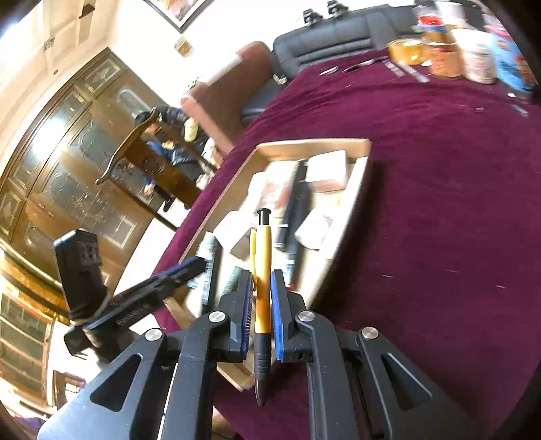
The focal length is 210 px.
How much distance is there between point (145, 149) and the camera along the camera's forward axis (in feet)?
2.69

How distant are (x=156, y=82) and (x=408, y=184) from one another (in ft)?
11.73

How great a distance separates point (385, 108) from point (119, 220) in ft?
10.80

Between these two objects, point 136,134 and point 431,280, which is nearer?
point 431,280

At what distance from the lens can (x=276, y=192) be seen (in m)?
0.29

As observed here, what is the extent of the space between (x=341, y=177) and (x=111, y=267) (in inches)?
132.55

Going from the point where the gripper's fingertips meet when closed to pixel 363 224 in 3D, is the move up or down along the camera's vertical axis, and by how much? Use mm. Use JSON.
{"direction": "up", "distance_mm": 34}

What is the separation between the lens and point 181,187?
0.95m

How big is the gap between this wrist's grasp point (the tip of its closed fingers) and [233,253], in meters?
0.14

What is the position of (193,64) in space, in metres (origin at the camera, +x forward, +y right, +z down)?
(1.931, -0.814, -1.944)

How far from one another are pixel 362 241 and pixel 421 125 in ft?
0.69

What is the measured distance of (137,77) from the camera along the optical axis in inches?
90.51

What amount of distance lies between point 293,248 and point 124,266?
3313 mm

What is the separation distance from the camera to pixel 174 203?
8.682 feet

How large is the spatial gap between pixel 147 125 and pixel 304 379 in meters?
1.05

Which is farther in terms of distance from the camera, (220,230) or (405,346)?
(220,230)

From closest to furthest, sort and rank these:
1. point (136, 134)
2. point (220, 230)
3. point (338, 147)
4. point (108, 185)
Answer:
point (338, 147) < point (220, 230) < point (136, 134) < point (108, 185)

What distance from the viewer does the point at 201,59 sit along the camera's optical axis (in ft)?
5.97

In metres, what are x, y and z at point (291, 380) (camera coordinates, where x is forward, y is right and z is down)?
(0.156, 0.031, 0.151)

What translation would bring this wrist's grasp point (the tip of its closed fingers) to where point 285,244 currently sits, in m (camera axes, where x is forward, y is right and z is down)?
(0.106, 0.028, -0.011)

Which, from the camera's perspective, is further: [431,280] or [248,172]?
[248,172]

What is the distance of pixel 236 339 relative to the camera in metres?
0.07

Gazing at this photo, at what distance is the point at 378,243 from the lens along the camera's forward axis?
186 millimetres

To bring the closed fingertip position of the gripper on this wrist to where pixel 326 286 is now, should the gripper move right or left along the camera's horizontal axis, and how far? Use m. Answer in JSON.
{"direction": "right", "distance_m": 0.062}

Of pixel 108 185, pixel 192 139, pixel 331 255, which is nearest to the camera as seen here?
pixel 331 255

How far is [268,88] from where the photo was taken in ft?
4.49

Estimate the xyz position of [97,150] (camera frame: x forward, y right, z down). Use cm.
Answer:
(221.9, -235.0, -103.9)
